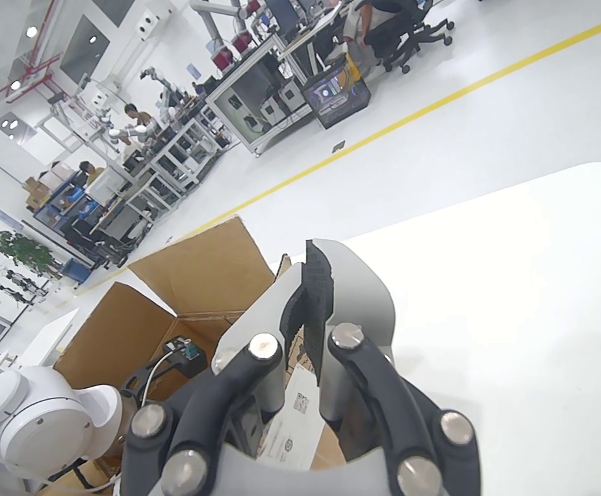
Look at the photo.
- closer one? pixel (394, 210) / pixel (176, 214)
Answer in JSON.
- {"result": "pixel (394, 210)"}
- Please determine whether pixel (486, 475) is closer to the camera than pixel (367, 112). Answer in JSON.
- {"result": true}
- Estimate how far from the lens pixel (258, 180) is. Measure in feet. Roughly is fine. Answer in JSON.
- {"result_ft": 11}
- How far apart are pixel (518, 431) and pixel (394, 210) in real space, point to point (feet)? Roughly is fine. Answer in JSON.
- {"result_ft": 5}
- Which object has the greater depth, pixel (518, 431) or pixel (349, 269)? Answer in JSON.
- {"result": "pixel (518, 431)"}
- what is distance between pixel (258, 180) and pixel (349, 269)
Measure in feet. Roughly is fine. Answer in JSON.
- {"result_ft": 11}
